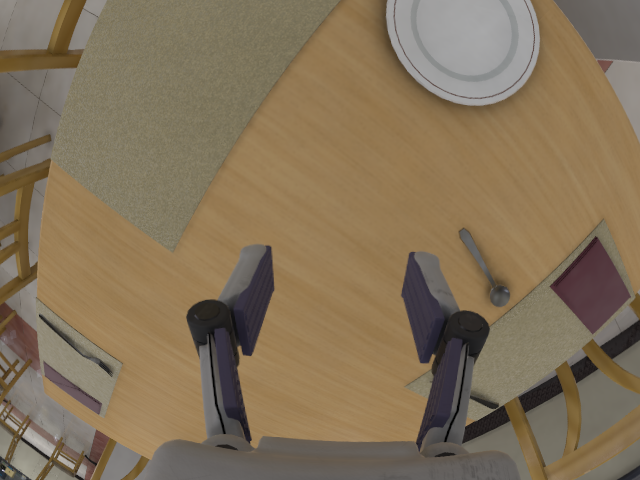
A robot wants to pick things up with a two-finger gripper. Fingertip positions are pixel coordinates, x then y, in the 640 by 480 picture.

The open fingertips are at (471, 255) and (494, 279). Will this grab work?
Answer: No

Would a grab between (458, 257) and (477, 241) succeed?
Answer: No

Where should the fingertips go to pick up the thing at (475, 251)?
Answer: [[476, 280], [498, 267]]

